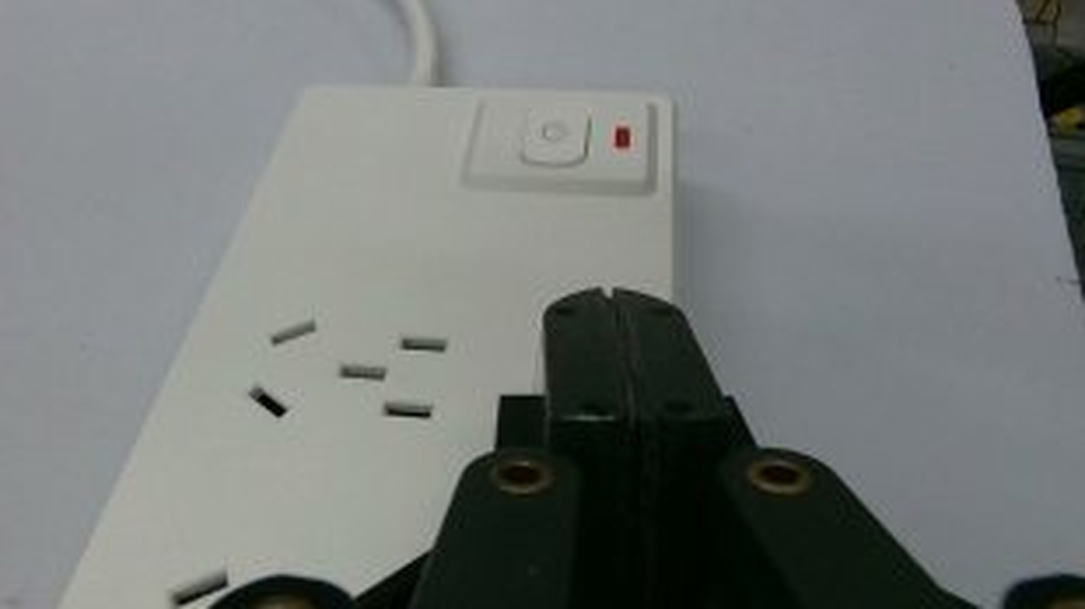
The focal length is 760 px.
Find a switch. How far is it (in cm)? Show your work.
Position in the image: (554, 138)
Endpoints: (523, 134), (586, 134)
Span in pixels = 586 - 523 = 63 px
Real span ≈ 1.3 cm
Distance from the camera = focal length × real span / span in pixels = 760 × 1.3 / 63 = 15.7 cm
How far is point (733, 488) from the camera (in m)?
0.069
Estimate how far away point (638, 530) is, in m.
0.079
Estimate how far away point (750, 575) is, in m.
0.065
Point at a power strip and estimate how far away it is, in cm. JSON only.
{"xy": [456, 204], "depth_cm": 14.7}
